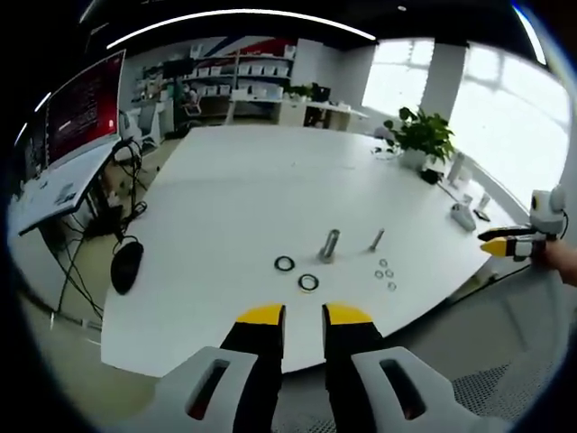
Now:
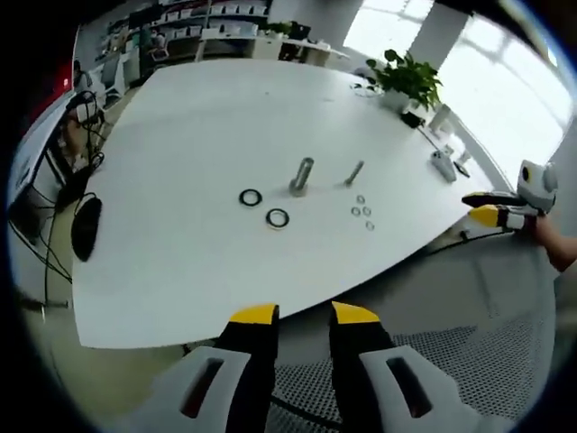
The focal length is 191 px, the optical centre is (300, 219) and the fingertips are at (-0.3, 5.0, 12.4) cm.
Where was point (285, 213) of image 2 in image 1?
[314, 278]
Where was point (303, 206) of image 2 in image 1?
[331, 271]
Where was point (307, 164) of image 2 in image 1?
[334, 235]
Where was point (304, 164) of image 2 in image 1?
[331, 235]
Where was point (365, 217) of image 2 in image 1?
[388, 279]
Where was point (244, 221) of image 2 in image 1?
[279, 285]
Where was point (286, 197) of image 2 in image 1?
[316, 263]
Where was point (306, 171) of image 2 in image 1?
[333, 241]
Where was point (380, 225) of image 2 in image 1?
[402, 284]
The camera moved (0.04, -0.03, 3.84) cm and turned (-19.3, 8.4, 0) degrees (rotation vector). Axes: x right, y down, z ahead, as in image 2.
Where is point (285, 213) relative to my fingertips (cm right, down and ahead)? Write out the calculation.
In image 1: (314, 278)
Lens distortion: small
With the camera's turn undone = (314, 278) rotated by (19.3, -8.4, 0) degrees = (286, 212)
Disparity in x = 286 − 285 = 1 px, too small to triangulate
Depth ≈ 29.0 cm
Right of the camera = (x − centre x) × depth ÷ focal length = (285 − 300) × 29.0 ÷ 191 = -2.3 cm
Down from the camera = (y − centre y) × depth ÷ focal length = (213 − 219) × 29.0 ÷ 191 = -0.9 cm
Offset = (right, down, depth) − fingertips = (-2.3, -0.9, 29.0) − (-0.3, 5.0, 12.4) = (-2.0, -5.9, 16.6) cm
Would the fingertips close on that exact spot? no
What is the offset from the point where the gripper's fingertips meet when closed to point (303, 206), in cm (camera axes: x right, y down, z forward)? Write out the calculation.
In image 1: (331, 271)
Lens distortion: small
With the camera's turn undone = (331, 271) rotated by (19.3, -8.4, 0) degrees = (302, 205)
Disparity in x = 302 − 303 = -1 px, too small to triangulate
Depth ≈ 30.8 cm
Right of the camera = (x − centre x) × depth ÷ focal length = (303 − 300) × 30.8 ÷ 191 = 0.5 cm
Down from the camera = (y − centre y) × depth ÷ focal length = (206 − 219) × 30.8 ÷ 191 = -2.1 cm
Offset = (right, down, depth) − fingertips = (0.5, -2.1, 30.8) − (-0.3, 5.0, 12.4) = (0.8, -7.1, 18.4) cm
Would the fingertips close on that exact spot? no
